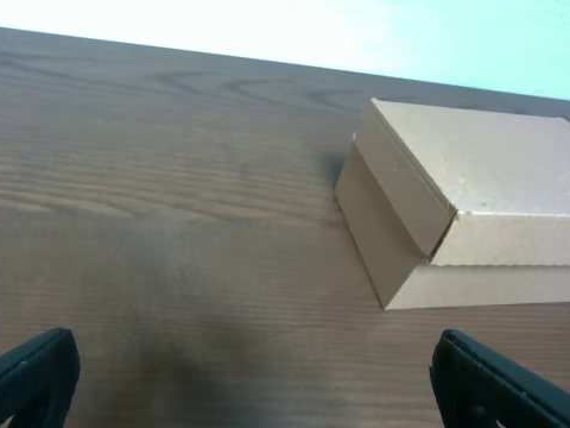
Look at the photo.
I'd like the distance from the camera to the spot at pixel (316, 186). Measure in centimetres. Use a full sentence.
Measured from the camera, the spot at pixel (316, 186) is 38.4cm away.
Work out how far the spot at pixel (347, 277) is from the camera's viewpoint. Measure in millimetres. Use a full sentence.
Along the camera's viewing axis, the spot at pixel (347, 277) is 308mm out.
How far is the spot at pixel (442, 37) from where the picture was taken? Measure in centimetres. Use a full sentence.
Looking through the camera, the spot at pixel (442, 37) is about 61.1cm away.
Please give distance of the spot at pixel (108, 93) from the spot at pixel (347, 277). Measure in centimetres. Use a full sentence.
Between the spot at pixel (108, 93) and the spot at pixel (347, 277), the distance is 33.5cm.
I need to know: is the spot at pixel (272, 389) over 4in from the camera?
yes
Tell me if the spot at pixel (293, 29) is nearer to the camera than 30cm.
no
